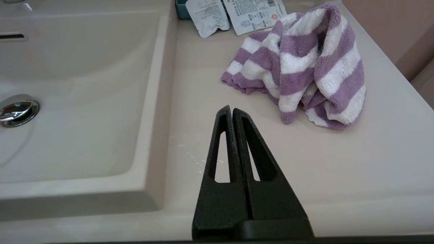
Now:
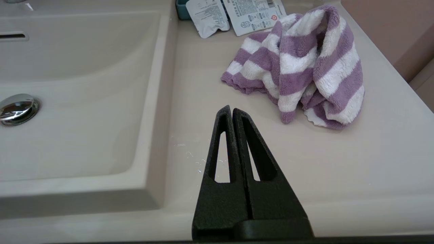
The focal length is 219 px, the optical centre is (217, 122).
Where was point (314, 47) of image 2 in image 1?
[315, 47]
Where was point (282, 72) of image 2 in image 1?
[282, 72]
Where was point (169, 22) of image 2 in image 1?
[169, 22]
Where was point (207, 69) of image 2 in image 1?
[207, 69]
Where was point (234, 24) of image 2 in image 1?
[234, 24]
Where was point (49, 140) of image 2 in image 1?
[48, 140]
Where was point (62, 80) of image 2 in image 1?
[62, 80]
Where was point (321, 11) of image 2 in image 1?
[322, 10]
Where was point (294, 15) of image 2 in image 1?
[295, 14]
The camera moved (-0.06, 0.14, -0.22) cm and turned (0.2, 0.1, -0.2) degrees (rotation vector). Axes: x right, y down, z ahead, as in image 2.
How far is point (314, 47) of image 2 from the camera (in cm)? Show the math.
Same point in image 1: (315, 47)
Lens distortion: small
With the camera's turn undone = (315, 47) rotated by (-0.2, -0.1, 0.2) degrees = (315, 48)
Disparity in x = 315 - 314 = 1 px, too small to triangulate
Estimated depth ≈ 26.2 cm
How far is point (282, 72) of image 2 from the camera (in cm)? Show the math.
Same point in image 1: (282, 72)
Lens distortion: small
With the camera's turn undone = (282, 72) rotated by (-0.2, -0.1, 0.2) degrees = (282, 73)
Disparity in y = 73 - 72 = 1 px, too small to triangulate
Estimated depth ≈ 27.4 cm
